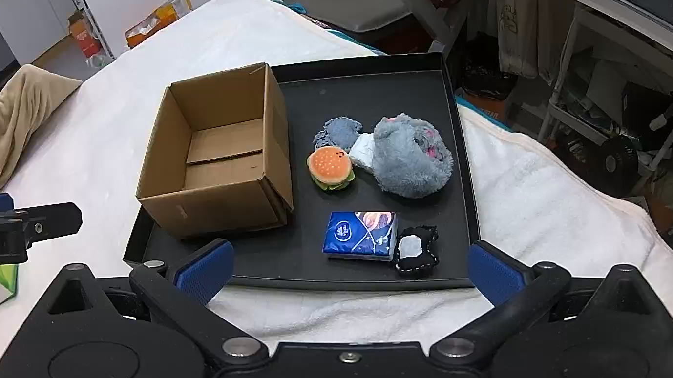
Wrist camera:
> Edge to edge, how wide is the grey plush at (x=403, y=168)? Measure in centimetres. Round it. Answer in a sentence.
The span of the grey plush at (x=403, y=168) from edge to edge is 9 cm.
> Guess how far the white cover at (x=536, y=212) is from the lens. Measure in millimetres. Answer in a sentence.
The white cover at (x=536, y=212) lies at roughly 379 mm from the camera.
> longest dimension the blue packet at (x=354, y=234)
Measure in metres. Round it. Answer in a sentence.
Measured along its longest side, the blue packet at (x=354, y=234) is about 0.08 m.
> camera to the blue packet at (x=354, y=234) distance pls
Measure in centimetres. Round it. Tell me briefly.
The depth of the blue packet at (x=354, y=234) is 38 cm.
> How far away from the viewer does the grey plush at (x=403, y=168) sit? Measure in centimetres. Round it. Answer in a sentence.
The grey plush at (x=403, y=168) has a depth from the camera of 38 cm.
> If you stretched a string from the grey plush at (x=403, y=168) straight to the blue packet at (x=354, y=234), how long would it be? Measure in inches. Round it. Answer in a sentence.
A straight line from the grey plush at (x=403, y=168) to the blue packet at (x=354, y=234) would be 3 in long.
